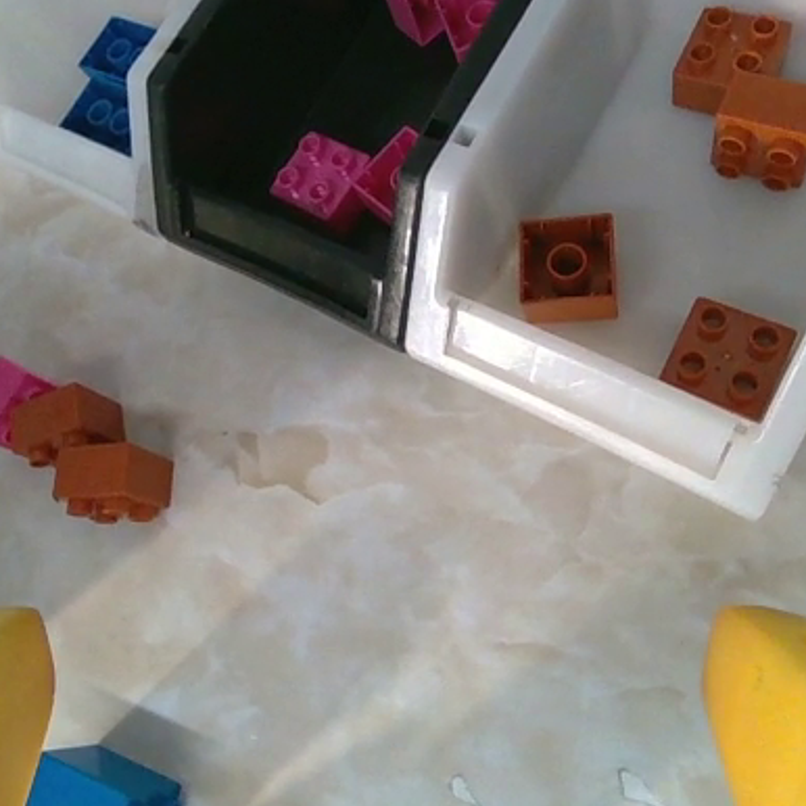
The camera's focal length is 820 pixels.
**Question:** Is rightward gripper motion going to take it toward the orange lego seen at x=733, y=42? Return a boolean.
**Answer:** true

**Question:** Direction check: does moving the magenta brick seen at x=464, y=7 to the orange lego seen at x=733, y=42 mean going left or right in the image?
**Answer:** right

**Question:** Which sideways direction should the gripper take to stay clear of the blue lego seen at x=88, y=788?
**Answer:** right

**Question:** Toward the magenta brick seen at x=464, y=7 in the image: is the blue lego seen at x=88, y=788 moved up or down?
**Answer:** up

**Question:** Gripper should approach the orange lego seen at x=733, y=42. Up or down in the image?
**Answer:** up

